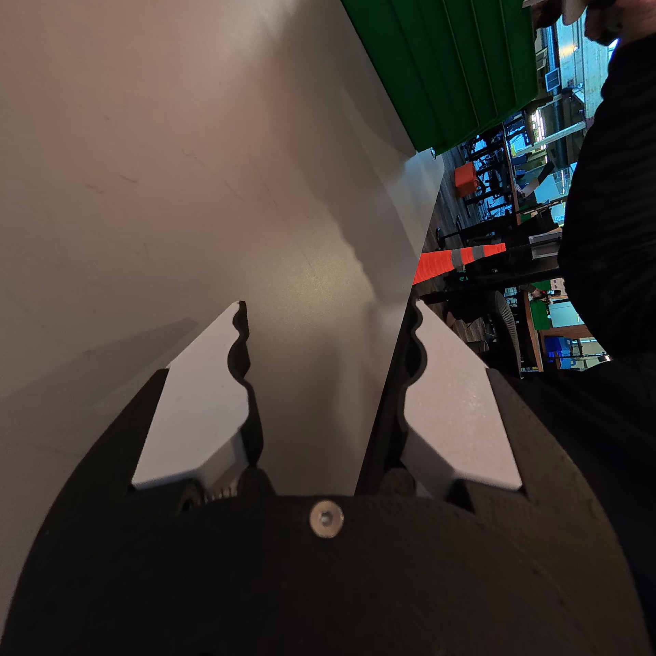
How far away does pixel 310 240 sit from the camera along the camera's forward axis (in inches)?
9.02

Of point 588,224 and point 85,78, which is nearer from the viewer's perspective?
point 85,78

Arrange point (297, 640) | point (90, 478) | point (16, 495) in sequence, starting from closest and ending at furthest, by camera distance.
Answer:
point (297, 640) < point (90, 478) < point (16, 495)

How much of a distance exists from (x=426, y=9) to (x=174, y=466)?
53.1 centimetres

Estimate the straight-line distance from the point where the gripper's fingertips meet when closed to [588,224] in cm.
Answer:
44.2

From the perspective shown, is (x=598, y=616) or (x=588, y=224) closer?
(x=598, y=616)

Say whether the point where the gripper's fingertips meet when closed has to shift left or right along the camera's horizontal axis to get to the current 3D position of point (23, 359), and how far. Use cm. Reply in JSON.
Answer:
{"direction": "left", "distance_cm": 10.6}

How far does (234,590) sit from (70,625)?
0.022 m

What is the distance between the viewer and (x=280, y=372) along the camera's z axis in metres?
0.184

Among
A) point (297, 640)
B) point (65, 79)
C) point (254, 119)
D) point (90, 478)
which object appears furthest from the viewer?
point (254, 119)

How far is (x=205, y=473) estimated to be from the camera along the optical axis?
0.201 feet

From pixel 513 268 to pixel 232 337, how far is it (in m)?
2.656

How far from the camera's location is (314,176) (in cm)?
24.8

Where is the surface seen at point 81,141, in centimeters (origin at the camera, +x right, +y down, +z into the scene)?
(-10.5, -7.9, 11.8)

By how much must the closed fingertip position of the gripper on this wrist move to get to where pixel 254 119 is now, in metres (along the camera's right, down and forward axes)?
(-0.054, -0.136, 0.048)

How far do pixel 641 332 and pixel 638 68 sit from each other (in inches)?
11.95

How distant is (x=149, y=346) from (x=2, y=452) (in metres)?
0.054

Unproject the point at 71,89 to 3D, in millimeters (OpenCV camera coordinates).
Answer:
(-110, -102, 118)

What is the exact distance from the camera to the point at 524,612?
0.129 ft

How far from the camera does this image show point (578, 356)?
3.790 m

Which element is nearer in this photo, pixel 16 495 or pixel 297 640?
pixel 297 640

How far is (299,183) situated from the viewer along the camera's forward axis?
229 millimetres

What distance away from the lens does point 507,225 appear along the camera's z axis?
334.3 centimetres

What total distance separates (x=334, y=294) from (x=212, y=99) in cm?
15.6

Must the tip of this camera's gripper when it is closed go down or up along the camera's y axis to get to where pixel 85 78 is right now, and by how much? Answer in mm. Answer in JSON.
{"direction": "up", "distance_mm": 95}

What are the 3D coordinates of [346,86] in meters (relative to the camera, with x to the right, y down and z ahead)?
(0.022, -0.286, 0.326)

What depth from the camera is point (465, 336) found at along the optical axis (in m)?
3.477
